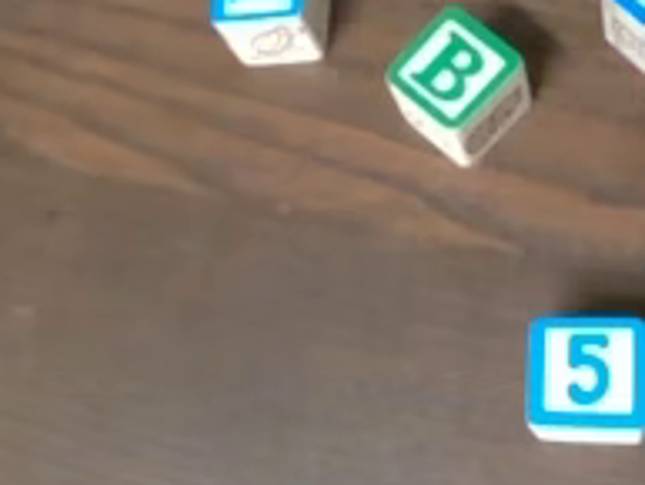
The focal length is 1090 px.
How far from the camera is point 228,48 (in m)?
0.377

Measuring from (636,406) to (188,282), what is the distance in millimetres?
150

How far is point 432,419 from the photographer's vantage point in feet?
1.051

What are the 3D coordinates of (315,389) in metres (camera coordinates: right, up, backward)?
(-0.002, -0.046, -0.333)

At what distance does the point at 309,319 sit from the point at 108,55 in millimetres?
125

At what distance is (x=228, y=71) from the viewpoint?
0.374 metres

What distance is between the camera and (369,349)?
332mm

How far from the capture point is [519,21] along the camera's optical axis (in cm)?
35.0

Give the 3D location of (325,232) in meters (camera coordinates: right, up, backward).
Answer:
(0.001, 0.003, -0.347)

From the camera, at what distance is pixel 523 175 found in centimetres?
33.5

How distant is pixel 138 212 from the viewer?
0.368 metres

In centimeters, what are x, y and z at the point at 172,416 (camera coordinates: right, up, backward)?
(-4.8, -5.6, -34.3)

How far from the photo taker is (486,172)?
0.339m

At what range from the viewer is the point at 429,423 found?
320 mm
